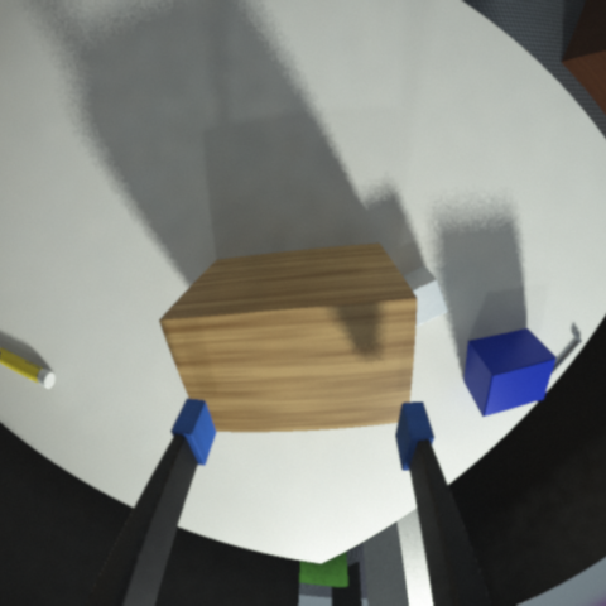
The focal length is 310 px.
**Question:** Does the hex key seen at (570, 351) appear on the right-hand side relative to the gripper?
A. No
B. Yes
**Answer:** B

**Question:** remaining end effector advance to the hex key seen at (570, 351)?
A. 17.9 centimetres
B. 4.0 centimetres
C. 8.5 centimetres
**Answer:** C

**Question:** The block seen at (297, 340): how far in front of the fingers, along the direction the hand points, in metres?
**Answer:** 0.013 metres

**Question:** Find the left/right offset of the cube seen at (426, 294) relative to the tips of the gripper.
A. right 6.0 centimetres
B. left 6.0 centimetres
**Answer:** A

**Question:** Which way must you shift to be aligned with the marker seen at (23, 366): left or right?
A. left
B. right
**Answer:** A

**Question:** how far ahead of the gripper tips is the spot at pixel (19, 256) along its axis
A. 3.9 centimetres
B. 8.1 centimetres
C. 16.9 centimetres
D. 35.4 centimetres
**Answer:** B

